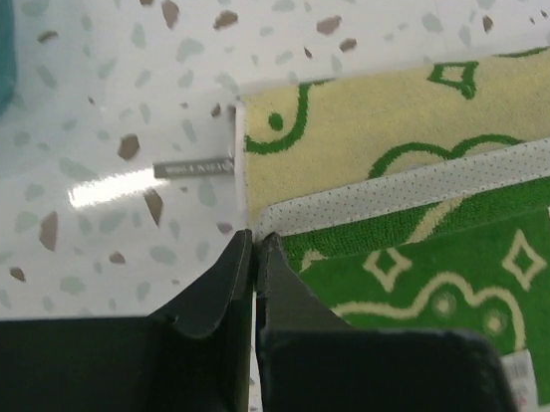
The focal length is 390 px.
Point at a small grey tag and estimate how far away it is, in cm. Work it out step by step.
Location: (217, 167)
Edges: (153, 171), (233, 166)
Size in the image = √((233 − 153)² + (171 − 166)²) = 80 px
Actual size ≈ 5.7 cm
Distance from the camera = focal length × actual size ÷ size in the image = 390 × 5.7 ÷ 80 = 27.8 cm
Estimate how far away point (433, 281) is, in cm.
29.3
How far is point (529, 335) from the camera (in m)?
0.303
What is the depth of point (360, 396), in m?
0.030
